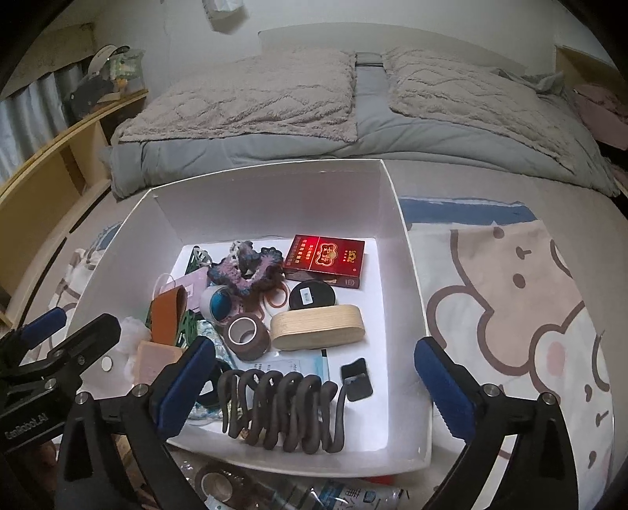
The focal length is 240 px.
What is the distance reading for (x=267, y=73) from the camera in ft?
1.779

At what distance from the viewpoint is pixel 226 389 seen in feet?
0.513

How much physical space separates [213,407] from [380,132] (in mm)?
614

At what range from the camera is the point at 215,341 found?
0.225 metres

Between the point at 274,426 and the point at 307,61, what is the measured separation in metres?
0.857

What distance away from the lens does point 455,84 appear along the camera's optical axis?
438 millimetres

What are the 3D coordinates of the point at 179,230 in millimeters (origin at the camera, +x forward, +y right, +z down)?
(328, -210, -60)

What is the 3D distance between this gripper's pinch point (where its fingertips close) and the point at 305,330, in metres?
0.077

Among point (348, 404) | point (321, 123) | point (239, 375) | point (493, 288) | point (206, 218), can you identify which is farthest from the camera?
point (321, 123)

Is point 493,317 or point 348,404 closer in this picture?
point 348,404

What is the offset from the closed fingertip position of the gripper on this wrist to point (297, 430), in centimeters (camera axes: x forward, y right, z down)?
(1.4, -1.4, 7.6)

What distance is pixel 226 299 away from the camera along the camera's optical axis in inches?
9.30

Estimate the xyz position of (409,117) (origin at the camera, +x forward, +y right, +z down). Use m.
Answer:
(0.491, 0.237, -0.385)

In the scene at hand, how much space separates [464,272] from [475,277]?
17mm

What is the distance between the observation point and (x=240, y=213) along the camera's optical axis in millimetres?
298

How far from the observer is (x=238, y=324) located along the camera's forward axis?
0.224m

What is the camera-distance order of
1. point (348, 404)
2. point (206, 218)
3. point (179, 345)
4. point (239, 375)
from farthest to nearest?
point (206, 218) > point (179, 345) > point (348, 404) > point (239, 375)

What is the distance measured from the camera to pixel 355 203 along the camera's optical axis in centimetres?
27.5

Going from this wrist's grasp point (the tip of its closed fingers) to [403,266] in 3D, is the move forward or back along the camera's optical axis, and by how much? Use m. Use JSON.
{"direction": "forward", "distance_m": 0.040}

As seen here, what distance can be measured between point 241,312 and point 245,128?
48.6 centimetres

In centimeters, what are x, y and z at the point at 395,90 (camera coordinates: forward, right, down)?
(51.4, 22.1, -50.1)

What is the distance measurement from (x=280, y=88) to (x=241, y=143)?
0.190 m

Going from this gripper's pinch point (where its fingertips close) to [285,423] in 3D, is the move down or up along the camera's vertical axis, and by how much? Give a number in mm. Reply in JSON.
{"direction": "down", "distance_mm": 74}

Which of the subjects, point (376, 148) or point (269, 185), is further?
point (376, 148)

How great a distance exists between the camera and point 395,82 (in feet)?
1.703

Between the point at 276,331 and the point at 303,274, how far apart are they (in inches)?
3.29
